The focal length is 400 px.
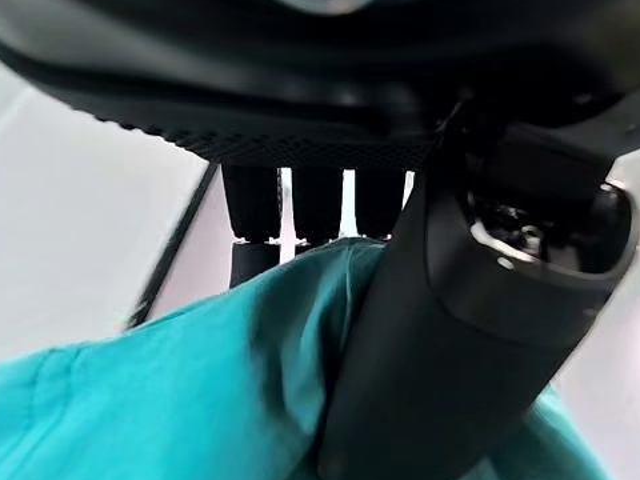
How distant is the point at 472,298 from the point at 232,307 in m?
0.058

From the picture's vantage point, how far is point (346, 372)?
7.6 centimetres

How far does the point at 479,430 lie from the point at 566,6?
66 mm

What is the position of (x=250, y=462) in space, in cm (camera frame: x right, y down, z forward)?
(-1.3, 4.3, 8.0)

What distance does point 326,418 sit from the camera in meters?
0.082

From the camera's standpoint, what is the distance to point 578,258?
0.057 meters

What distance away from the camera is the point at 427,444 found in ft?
0.235

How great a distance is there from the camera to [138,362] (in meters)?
0.098

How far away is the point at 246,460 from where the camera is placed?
80mm

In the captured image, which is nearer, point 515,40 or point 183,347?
point 515,40

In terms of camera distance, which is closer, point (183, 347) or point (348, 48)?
point (348, 48)

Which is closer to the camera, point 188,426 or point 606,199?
point 606,199

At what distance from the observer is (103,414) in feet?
0.304

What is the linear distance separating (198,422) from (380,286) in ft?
0.154

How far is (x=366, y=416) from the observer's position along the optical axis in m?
0.072

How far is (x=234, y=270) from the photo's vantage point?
13.5cm

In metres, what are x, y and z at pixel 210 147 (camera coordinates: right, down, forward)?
(-0.022, -0.019, 0.085)

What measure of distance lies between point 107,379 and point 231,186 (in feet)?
0.195

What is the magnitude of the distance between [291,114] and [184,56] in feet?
0.051

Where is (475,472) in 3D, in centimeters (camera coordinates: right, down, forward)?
(3.3, 4.9, 8.1)
